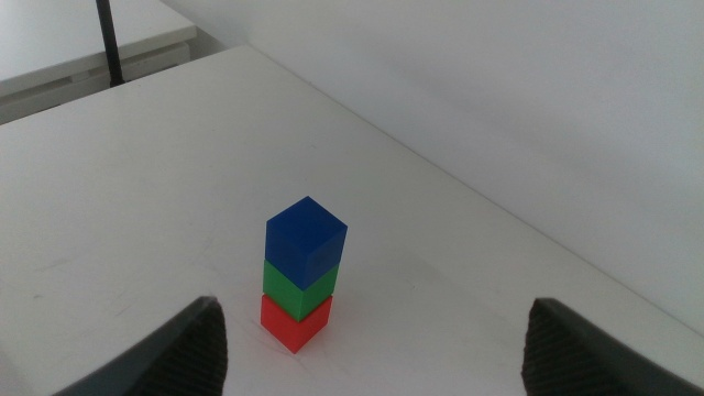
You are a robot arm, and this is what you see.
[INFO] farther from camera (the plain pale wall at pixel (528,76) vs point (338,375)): the plain pale wall at pixel (528,76)
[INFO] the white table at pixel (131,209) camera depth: 23.6 in
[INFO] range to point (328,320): 21.1 in
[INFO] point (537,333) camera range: 4.4 in
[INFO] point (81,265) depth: 20.9 in
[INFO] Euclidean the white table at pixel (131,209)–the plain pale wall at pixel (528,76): 20.0 in
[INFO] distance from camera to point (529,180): 26.6 in
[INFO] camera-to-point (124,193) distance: 24.2 in
